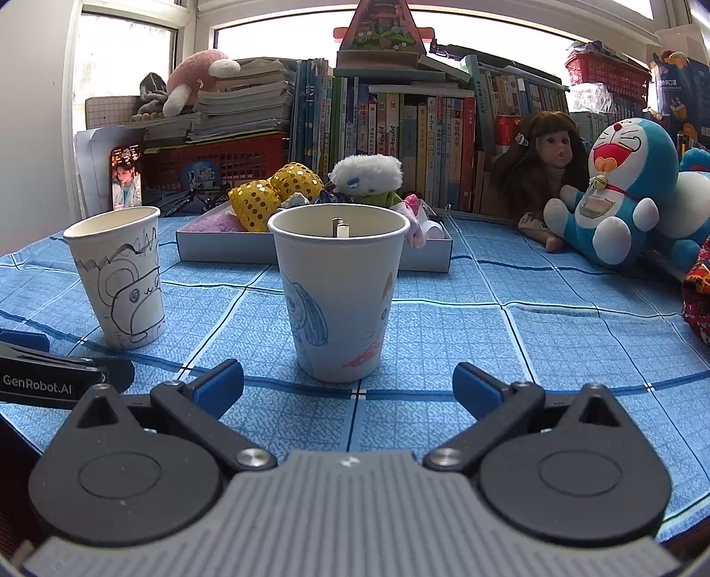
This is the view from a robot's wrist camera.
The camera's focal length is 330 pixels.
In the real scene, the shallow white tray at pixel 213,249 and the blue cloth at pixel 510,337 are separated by 29.5 cm, point to point.
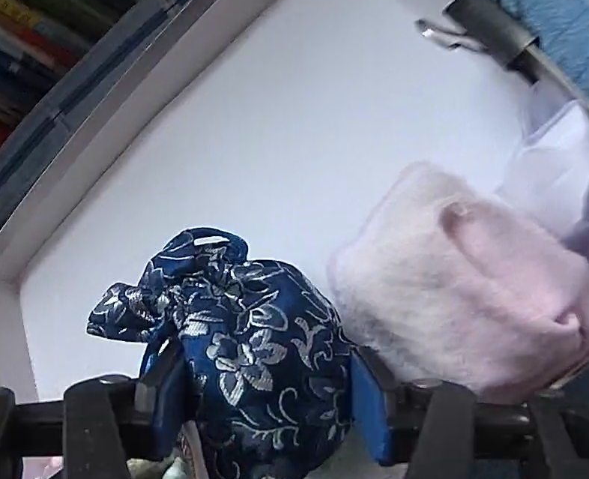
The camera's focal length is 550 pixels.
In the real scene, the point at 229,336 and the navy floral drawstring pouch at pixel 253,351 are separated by 0.7 cm, point to point.
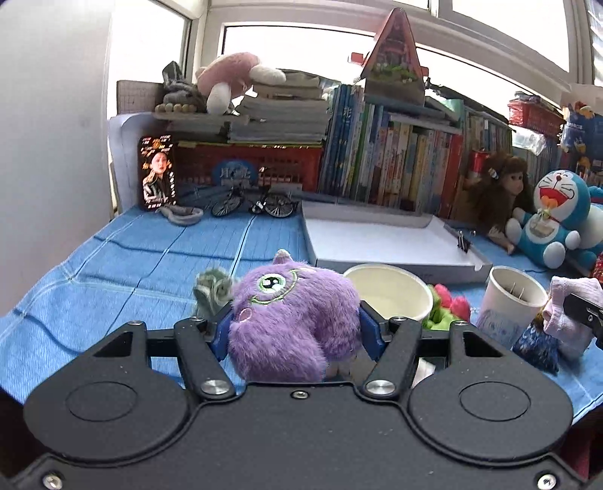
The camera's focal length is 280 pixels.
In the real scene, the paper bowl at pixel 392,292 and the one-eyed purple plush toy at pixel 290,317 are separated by 14.3 cm, point to point.
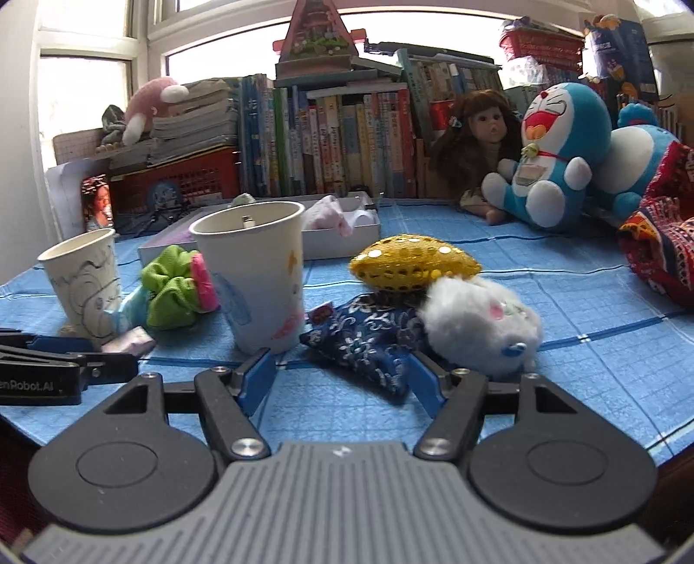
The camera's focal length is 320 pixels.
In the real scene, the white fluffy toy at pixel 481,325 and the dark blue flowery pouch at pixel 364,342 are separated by 6.5 cm, point to point.
